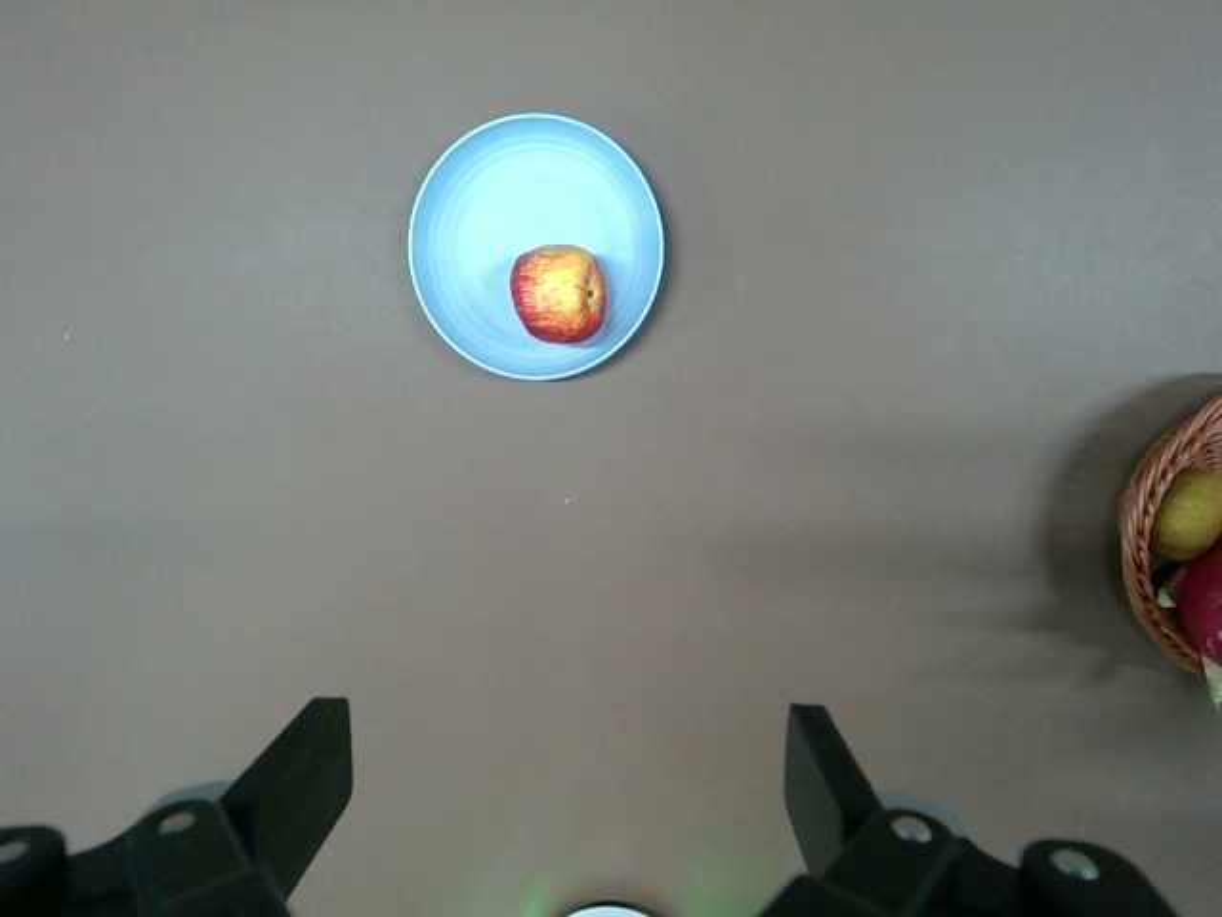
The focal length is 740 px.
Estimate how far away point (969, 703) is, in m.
0.633
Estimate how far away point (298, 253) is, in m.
0.607
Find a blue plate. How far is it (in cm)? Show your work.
Pixel: (527, 182)
Edges: (477, 128), (594, 364)
Size in the image = √((594 − 477)² + (364 − 128)²) = 263 px
True size ≈ 20.0 cm
Depth = focal length × true size ÷ size in the image = 740 × 20.0 ÷ 263 = 56.3 cm
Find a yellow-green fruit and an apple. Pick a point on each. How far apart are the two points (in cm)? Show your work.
Yellow-green fruit: at (1186, 530), depth ≈ 53.1 cm
Apple: at (558, 285), depth ≈ 52.3 cm
Offset in the image plane ≈ 48.6 cm
Depth offset = 53.1 − 52.3 = 0.8 cm
Total distance = √(offset in the image plane² + depth offset²) = √(48.6² + 0.8²) = 48.6 cm
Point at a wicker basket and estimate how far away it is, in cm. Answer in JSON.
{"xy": [1194, 444], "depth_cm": 52.0}
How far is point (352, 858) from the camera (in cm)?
70.3
